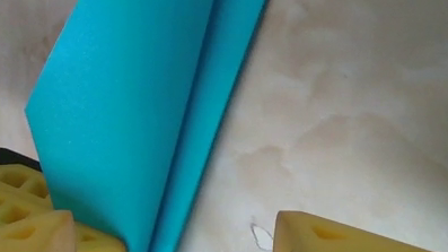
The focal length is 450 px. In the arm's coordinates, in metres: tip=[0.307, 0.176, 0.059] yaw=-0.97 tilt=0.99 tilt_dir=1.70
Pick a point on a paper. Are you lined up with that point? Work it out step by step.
Paper: at (150, 83)
Going straight down, the gripper lands at: (316, 186)
Offset right in the picture ≈ -0.037 m
Offset up in the picture ≈ 0.028 m
Picture right, in the arm's axes = (cos(yaw), sin(yaw)) = (cos(-0.97), sin(-0.97)) = (0.565, -0.825)
Picture up, in the arm's axes = (-sin(yaw), cos(yaw)) = (0.825, 0.565)
Move = offset right · picture right + offset up · picture up = -0.037 · (0.565, -0.825) + 0.028 · (0.825, 0.565) = (0.002, 0.046) m
Target = tip + move = (0.307, 0.176) + (0.002, 0.046) = (0.309, 0.222) m
Distance to move = √(0.002² + 0.046²) = 0.046 m
Lined up (within 0.02 m)? 0.046 ≥ 0.02, so no
